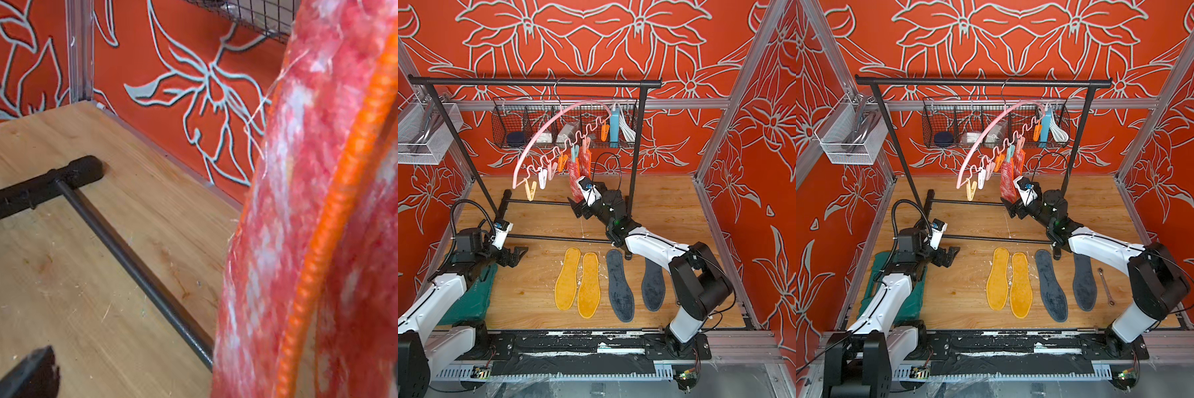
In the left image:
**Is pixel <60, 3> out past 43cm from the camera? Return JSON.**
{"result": true}

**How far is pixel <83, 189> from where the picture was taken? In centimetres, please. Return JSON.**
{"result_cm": 53.3}

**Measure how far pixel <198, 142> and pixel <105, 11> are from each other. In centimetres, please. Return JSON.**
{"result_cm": 28.2}

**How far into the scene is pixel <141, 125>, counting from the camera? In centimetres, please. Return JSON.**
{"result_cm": 68.6}

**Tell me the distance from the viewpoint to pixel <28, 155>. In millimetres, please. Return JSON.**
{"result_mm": 566}

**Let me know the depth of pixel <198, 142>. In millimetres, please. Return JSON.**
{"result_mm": 600}

